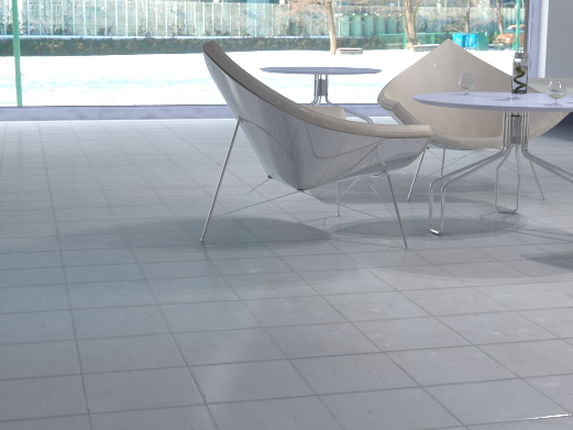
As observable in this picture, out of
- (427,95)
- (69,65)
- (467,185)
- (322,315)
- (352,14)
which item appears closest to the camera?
(322,315)

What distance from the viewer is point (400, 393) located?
7.28 ft

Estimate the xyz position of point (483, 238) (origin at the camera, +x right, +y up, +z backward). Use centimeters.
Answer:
(77, -9, -385)

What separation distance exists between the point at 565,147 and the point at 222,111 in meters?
3.14

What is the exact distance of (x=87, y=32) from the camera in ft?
32.1

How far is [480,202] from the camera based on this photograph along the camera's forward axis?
4.62m

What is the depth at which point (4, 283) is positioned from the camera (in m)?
3.08

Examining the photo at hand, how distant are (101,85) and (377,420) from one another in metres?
8.32

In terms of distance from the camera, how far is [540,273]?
331 cm

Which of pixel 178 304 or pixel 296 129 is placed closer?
pixel 178 304

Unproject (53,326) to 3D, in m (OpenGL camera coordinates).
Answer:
(-0.63, -0.30, -2.65)

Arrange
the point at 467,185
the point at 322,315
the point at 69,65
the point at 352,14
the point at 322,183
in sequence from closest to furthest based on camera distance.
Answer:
the point at 322,315 < the point at 322,183 < the point at 467,185 < the point at 69,65 < the point at 352,14

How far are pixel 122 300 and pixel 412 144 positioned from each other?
1220mm

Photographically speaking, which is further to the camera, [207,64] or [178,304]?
[207,64]

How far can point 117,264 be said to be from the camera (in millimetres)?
3341

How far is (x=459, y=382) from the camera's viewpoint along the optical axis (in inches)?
90.2

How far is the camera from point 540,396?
2.21 m

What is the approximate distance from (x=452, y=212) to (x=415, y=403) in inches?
90.1

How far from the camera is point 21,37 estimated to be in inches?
379

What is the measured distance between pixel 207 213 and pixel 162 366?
1.94 meters

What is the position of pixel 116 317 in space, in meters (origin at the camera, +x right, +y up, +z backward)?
(-0.48, -0.29, -2.74)

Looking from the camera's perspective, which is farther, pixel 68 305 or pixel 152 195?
pixel 152 195

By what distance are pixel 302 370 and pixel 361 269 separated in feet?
3.30
